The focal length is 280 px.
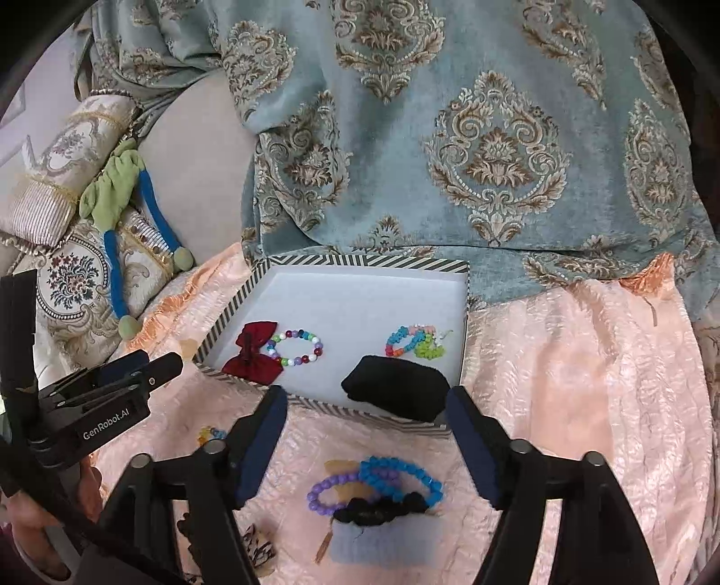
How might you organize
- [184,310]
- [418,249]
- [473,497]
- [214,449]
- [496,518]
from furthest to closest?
[184,310] > [418,249] > [473,497] > [496,518] > [214,449]

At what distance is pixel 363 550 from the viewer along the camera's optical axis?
0.15 metres

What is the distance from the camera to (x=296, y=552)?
173mm

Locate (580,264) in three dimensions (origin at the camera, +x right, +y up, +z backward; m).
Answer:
(0.305, 0.077, -0.295)

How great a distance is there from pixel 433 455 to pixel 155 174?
37.02 inches

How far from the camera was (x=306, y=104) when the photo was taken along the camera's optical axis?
0.35 metres

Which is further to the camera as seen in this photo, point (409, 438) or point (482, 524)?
point (409, 438)

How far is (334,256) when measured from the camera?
16.13 inches

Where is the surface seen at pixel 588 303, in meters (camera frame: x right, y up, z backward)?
(0.292, 0.020, -0.270)

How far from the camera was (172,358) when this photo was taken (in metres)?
0.17

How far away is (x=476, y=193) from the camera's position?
34.1 centimetres

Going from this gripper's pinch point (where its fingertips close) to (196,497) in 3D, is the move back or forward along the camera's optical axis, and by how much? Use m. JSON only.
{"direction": "back", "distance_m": 0.079}

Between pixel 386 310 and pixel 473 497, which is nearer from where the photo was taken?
pixel 473 497

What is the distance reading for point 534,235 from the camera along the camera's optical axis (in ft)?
1.09

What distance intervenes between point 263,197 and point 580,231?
1.705ft

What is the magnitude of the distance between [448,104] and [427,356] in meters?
0.35

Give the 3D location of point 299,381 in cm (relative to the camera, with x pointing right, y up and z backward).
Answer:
(-7.2, -7.2, -31.0)

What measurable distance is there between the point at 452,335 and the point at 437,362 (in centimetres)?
4.1

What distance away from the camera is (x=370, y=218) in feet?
1.41

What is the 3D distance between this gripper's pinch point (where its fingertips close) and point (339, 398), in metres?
0.17

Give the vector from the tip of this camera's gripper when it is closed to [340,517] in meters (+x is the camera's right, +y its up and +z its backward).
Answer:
(-0.017, -0.108, -0.035)

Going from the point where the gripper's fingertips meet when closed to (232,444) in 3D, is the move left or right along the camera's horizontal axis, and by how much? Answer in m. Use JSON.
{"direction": "left", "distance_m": 0.041}

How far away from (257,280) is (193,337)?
0.531ft

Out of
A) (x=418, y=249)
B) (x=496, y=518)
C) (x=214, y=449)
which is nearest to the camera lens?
(x=214, y=449)

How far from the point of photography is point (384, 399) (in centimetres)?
24.9

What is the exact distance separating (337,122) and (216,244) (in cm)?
49.9

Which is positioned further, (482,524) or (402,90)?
(402,90)
